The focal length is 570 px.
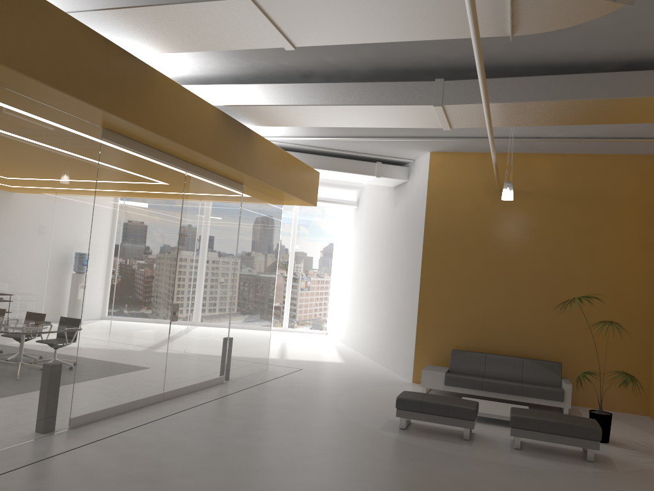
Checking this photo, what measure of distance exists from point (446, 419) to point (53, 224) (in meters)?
5.07

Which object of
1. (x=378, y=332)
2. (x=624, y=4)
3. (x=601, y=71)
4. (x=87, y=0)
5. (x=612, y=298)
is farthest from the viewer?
(x=378, y=332)

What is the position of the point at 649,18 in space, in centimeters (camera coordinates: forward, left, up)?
(524, -299, 210)

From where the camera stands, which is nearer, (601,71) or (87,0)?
(87,0)

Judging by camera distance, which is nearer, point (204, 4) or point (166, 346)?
point (204, 4)

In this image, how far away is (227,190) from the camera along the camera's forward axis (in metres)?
8.99

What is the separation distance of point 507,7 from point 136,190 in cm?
461

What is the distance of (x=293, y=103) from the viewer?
7.33m

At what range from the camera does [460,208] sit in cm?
1087

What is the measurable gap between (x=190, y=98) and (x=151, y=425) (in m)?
3.90

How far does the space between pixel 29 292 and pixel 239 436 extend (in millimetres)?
2684

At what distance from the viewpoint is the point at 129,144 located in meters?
6.70

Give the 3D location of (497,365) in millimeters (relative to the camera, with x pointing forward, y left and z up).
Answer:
(10017, -3010, -2118)

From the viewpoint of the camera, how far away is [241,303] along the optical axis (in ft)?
31.8

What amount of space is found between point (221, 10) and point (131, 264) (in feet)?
10.9

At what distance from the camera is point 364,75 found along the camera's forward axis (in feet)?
24.1

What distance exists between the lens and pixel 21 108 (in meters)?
5.22

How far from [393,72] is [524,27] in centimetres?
251

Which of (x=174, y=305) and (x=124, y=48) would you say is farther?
(x=174, y=305)

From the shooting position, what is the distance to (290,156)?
33.0ft

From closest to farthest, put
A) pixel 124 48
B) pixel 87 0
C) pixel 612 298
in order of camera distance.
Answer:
pixel 87 0 < pixel 124 48 < pixel 612 298

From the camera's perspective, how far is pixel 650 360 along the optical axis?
9.66m

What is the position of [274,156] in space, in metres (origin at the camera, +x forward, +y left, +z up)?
(9.40, 0.87, 1.48)
